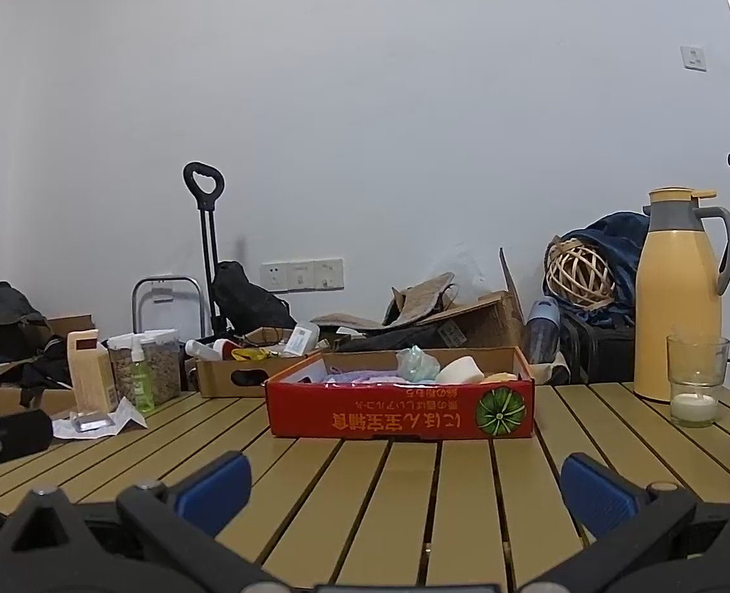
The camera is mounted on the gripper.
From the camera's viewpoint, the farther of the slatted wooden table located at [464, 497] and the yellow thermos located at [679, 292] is the yellow thermos.
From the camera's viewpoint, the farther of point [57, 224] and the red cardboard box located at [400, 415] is point [57, 224].
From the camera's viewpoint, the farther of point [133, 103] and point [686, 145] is point [133, 103].
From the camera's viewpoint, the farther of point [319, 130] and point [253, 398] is point [319, 130].
